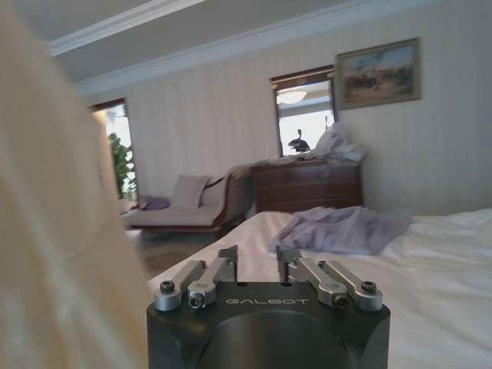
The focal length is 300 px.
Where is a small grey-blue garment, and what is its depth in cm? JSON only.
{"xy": [338, 229], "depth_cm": 112.7}
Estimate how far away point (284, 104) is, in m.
3.54
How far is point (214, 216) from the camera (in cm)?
334.4
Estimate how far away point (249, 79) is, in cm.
370.9
